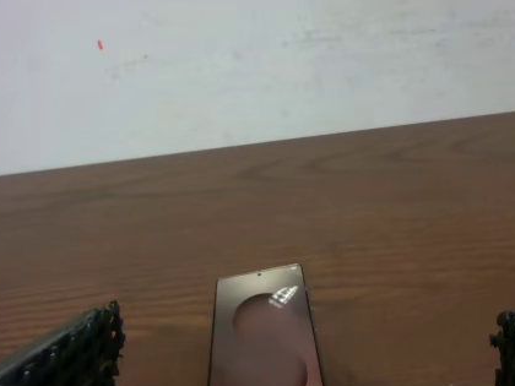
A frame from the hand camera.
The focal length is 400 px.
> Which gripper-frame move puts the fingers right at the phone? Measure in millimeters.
38 left, 160 down, 128 forward
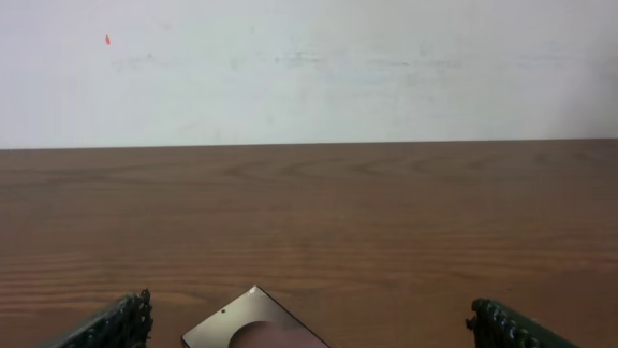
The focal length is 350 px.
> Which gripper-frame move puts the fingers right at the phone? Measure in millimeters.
50 left, 149 down, 115 forward
